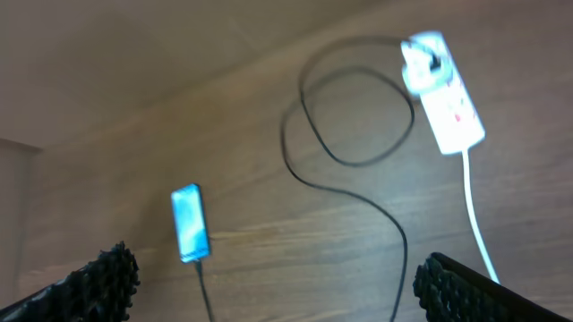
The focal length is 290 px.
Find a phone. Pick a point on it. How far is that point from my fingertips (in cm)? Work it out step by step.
Where the fingertips would meet: at (283, 266), depth ≈ 9.5 cm
Phone: at (185, 199), depth ≈ 65.4 cm
Forward = object depth − fingertip depth = 65.4 − 9.5 = 55.9 cm
Right of the fingertips ≈ -22.1 cm
Down from the fingertips ≈ 5.6 cm
Distance = √(forward² + right² + down²) = √(55.9² + (-22.1)² + 5.6²) = 60.4 cm
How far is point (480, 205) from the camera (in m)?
0.429
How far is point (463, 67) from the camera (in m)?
0.482
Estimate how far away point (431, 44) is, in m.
0.487
